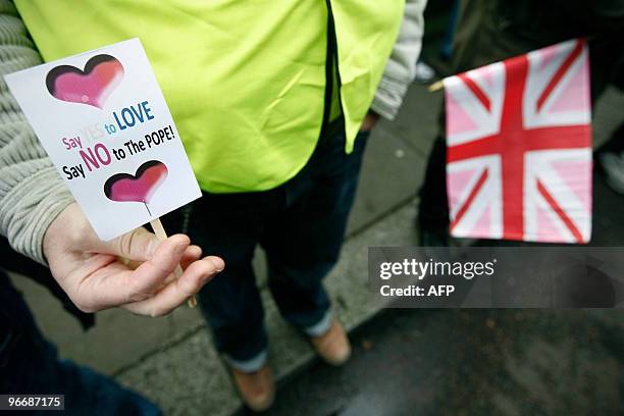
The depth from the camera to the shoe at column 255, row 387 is 1.87m.
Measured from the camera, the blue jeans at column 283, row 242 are 1.57m away.
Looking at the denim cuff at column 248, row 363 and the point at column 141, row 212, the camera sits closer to the point at column 141, row 212.
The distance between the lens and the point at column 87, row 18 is 0.95m.
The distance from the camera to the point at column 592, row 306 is 2.22m.
